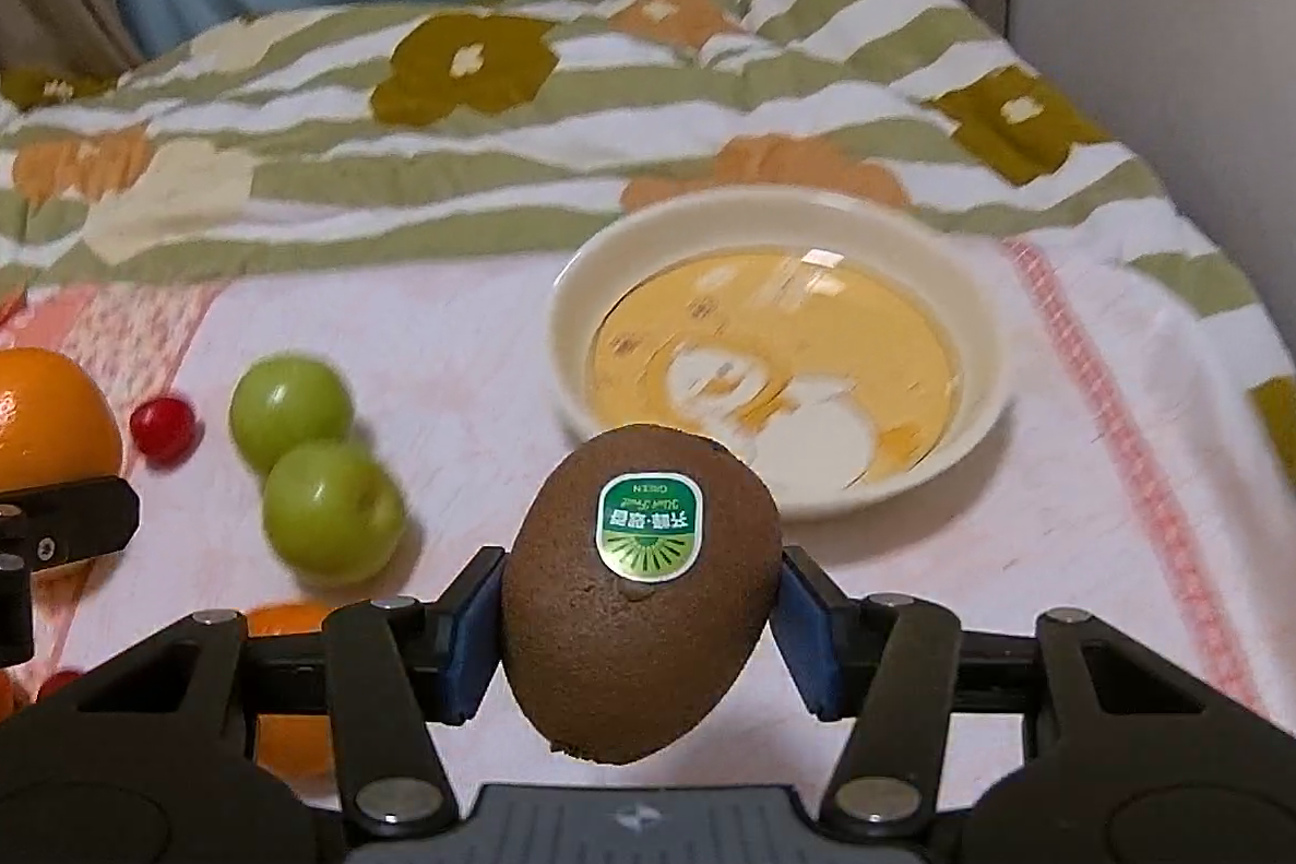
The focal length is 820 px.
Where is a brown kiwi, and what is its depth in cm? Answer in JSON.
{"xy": [641, 628], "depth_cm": 11.5}
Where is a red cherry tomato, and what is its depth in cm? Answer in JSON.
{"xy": [166, 429], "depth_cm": 33.1}
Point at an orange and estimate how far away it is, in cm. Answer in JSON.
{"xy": [19, 426], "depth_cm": 15.1}
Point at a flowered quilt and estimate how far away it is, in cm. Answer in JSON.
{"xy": [515, 126], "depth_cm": 89.8}
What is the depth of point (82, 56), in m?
1.280
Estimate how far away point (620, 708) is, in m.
0.115
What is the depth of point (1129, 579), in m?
0.265
